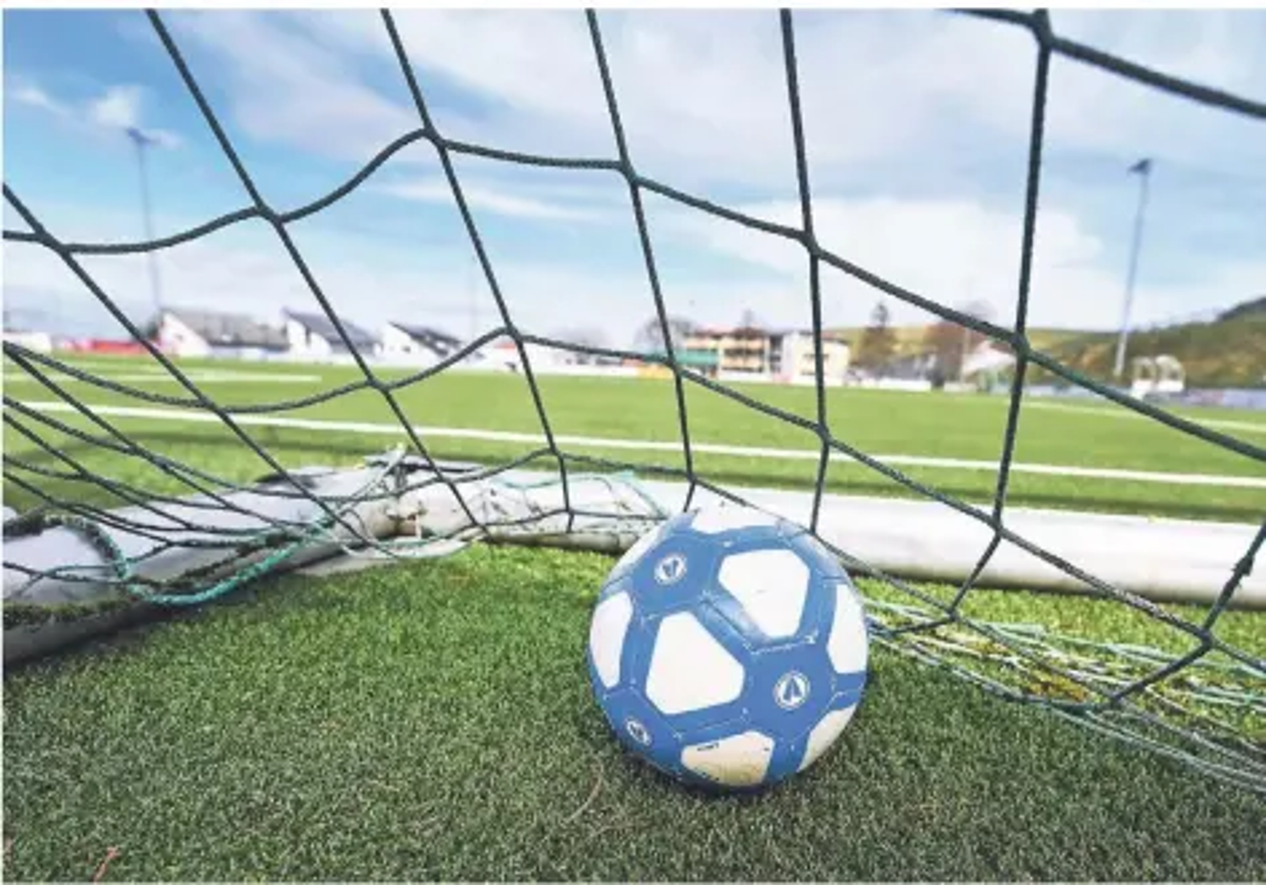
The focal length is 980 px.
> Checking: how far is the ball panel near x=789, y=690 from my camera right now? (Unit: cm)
77.3cm.
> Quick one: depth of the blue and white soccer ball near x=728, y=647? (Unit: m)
0.773m.
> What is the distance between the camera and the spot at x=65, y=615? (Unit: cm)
81.6cm.
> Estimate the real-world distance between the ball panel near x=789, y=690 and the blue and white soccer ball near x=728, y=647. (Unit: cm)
5.9cm.
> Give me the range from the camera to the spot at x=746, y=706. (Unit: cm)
77.2cm.
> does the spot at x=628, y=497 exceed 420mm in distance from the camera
Yes.
